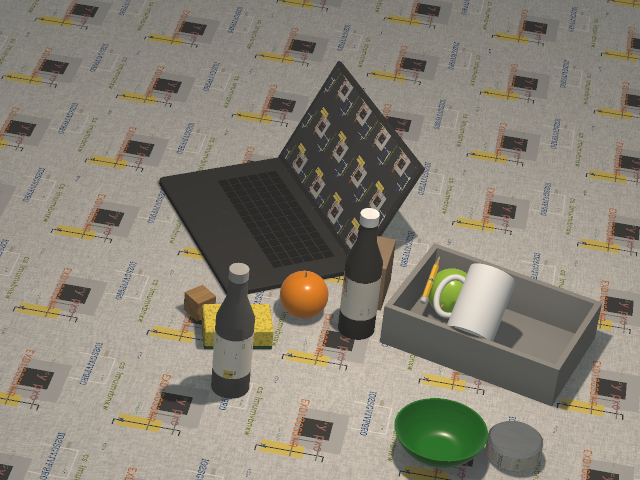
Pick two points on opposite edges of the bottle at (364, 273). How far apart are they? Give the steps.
Real size ≈ 5.9 cm
Endpoints: (344, 271), (380, 276)
Size in pixels = √((380 - 344)² + (276 - 271)²) = 36 px
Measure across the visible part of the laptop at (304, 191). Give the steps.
Real size ≈ 38.6 cm
Endpoints: (204, 257), (396, 132)
Size in pixels = √((396 - 204)² + (257 - 132)²) = 229 px
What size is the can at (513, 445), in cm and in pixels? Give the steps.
Real size ≈ 8.3 cm
Endpoints: (487, 441), (541, 451)
Size in pixels = √((541 - 487)² + (451 - 441)²) = 55 px
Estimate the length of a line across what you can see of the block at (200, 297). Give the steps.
Real size ≈ 5.1 cm
Endpoints: (187, 312), (208, 289)
Size in pixels = √((208 - 187)² + (312 - 289)²) = 31 px
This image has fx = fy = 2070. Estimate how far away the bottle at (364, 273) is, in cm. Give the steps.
Distance from the camera = focal length · real size / size in pixels = 2070 · 5.9 / 36 = 339.2 cm
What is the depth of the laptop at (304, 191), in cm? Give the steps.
Distance from the camera = focal length · real size / size in pixels = 2070 · 38.6 / 229 = 348.9 cm
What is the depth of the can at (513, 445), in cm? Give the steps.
Distance from the camera = focal length · real size / size in pixels = 2070 · 8.3 / 55 = 312.4 cm
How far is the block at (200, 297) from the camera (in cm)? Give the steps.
Distance from the camera = focal length · real size / size in pixels = 2070 · 5.1 / 31 = 340.5 cm
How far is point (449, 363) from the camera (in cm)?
331.3
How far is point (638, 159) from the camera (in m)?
3.856
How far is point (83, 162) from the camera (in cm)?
369.4
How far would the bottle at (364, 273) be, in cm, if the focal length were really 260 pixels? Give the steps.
Distance from the camera = focal length · real size / size in pixels = 260 · 5.9 / 36 = 42.6 cm
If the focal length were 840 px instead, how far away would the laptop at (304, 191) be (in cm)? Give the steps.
Distance from the camera = focal length · real size / size in pixels = 840 · 38.6 / 229 = 141.6 cm
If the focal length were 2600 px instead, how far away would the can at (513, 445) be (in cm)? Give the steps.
Distance from the camera = focal length · real size / size in pixels = 2600 · 8.3 / 55 = 392.4 cm
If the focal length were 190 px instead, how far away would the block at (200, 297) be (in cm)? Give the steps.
Distance from the camera = focal length · real size / size in pixels = 190 · 5.1 / 31 = 31.3 cm
